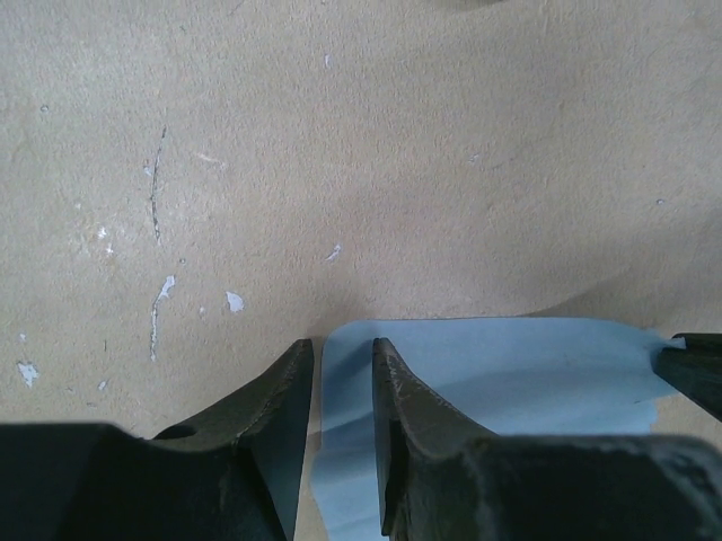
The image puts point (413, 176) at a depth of 14.4 centimetres.
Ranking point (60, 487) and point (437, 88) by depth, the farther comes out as point (437, 88).
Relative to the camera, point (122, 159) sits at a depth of 13.2 centimetres.
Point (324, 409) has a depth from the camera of 15.8 centimetres.
